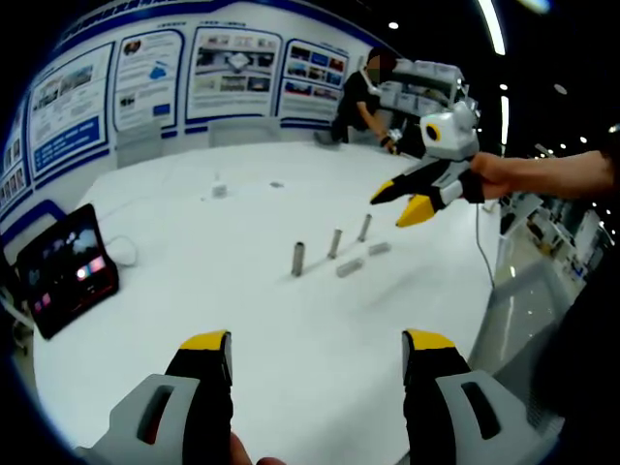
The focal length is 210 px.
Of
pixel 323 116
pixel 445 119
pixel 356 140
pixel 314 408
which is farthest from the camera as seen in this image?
pixel 323 116

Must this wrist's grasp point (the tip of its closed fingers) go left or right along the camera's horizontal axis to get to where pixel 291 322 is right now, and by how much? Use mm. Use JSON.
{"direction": "left", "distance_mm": 31}

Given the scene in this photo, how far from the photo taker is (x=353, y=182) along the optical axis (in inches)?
26.79

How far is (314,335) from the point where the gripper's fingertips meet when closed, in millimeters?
127

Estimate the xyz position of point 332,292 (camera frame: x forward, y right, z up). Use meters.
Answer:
(0.288, 0.028, -0.079)

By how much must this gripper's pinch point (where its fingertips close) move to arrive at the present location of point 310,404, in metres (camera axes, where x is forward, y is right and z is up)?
(0.042, -0.006, -0.111)

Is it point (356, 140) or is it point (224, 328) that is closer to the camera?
point (224, 328)

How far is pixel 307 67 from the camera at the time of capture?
1806 mm

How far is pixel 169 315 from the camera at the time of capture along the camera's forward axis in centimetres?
20.4

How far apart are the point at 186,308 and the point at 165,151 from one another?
202.6cm

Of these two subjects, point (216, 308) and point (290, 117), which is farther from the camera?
point (290, 117)

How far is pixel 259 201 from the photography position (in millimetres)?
470

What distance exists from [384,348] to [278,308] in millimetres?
146

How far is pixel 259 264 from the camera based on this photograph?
0.310 metres

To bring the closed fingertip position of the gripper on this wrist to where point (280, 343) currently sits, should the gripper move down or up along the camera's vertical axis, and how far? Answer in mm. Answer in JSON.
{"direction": "down", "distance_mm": 64}

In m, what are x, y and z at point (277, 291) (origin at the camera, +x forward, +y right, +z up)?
(0.275, -0.050, -0.075)

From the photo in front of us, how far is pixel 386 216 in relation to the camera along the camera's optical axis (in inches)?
20.11

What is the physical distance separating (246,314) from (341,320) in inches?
4.80

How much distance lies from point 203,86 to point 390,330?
87.25 inches

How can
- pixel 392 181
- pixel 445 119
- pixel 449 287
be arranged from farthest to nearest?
1. pixel 449 287
2. pixel 392 181
3. pixel 445 119

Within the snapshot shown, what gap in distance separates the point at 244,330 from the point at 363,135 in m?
1.673

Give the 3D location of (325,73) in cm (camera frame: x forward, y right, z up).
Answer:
(196.9, 14.6, 205.5)

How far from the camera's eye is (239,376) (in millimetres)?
169

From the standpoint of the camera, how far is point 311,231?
40.6 cm

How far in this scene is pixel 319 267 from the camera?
0.325m

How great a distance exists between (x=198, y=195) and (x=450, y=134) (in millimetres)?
539

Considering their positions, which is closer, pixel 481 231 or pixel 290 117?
pixel 481 231
